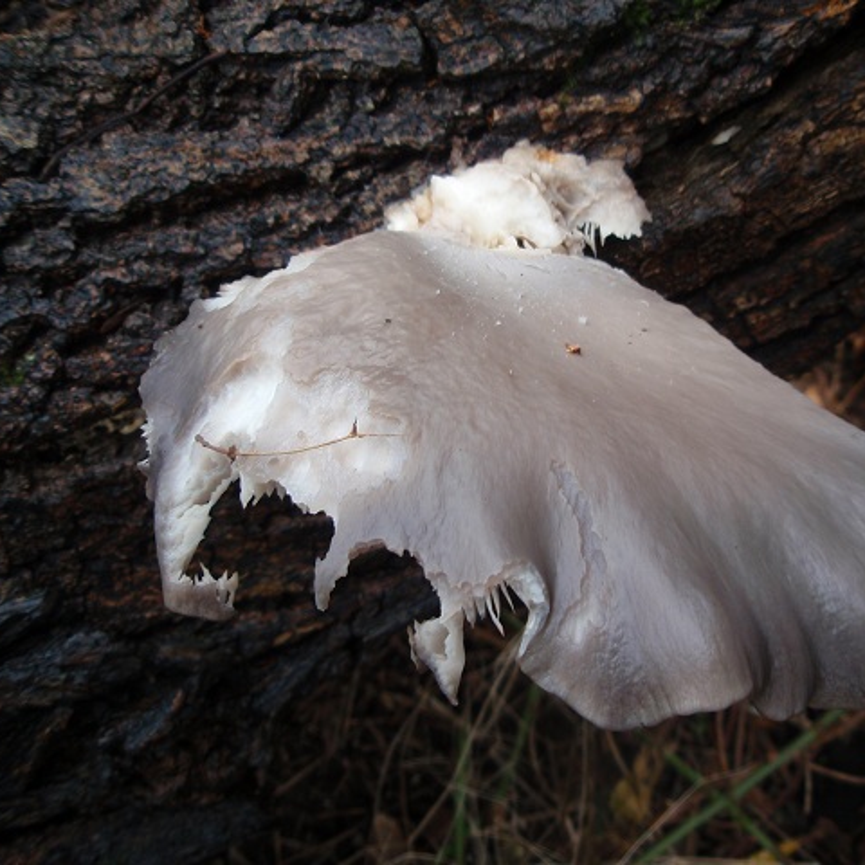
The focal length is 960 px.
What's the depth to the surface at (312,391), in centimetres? approximately 13.4 cm
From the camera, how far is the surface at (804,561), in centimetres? approximately 14.2 cm
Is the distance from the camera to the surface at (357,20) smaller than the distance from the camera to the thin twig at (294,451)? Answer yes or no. no
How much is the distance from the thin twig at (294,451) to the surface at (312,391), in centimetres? approximately 0.9 cm
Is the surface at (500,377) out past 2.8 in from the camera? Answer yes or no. yes
